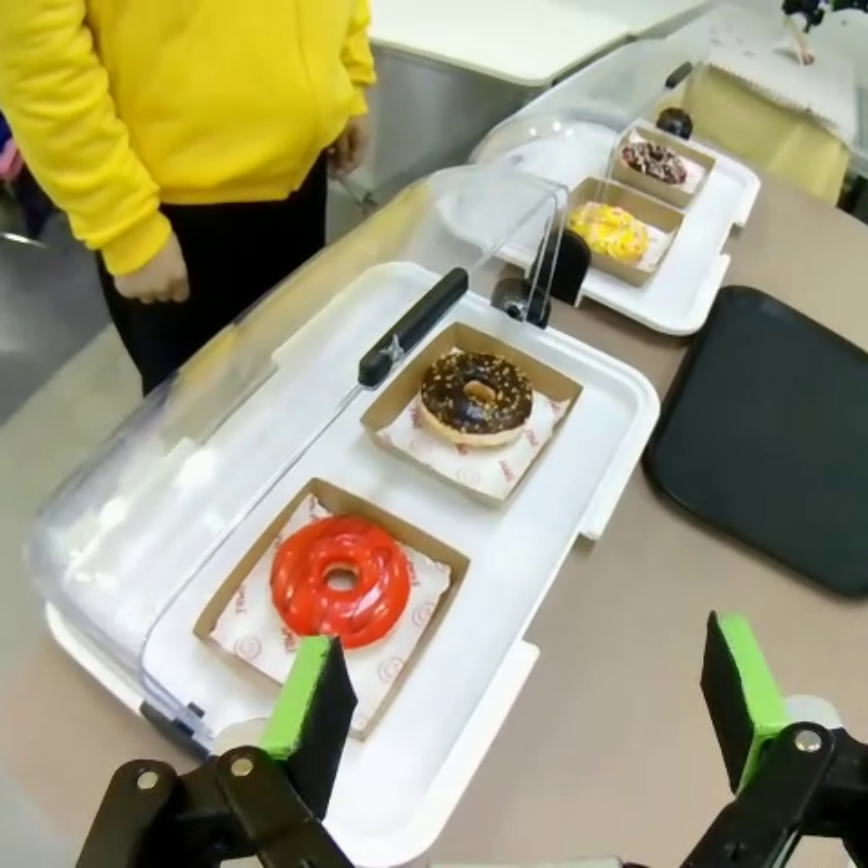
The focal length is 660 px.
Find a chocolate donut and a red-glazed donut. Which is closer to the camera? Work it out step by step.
Chocolate donut: pixel (472, 393), depth ~ 53.0 cm
Red-glazed donut: pixel (360, 615), depth ~ 39.4 cm
Compare the depths: 39.4 < 53.0
Answer: red-glazed donut
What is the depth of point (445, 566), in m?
0.45
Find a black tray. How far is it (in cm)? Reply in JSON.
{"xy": [778, 438], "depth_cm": 59.2}
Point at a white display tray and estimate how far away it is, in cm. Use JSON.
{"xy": [675, 302], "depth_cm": 67.6}
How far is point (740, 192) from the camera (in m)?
0.85
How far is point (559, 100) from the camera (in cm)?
59.1
